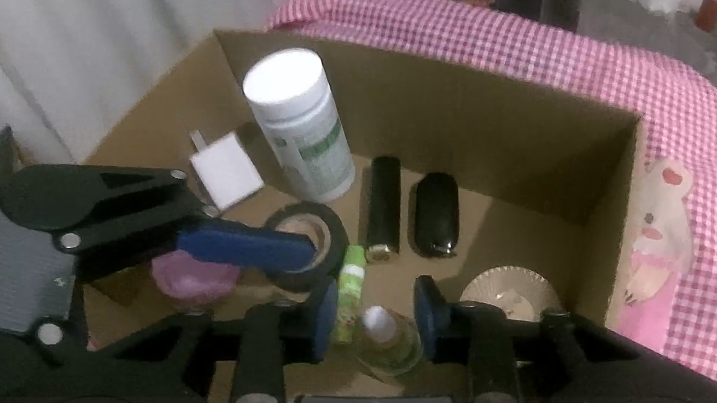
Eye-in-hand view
The width of the black key fob at (435, 217) is 1.3in.
Measured point to point, the white pill bottle at (301, 127) and the green tube at (350, 288) are 4.0in apart.
Out of the cardboard box at (489, 122) and the black tape roll at (337, 241), closest to the camera is the cardboard box.
The distance from the white charger at (224, 176) to the ribbed beige disc at (511, 294) is 8.4in.
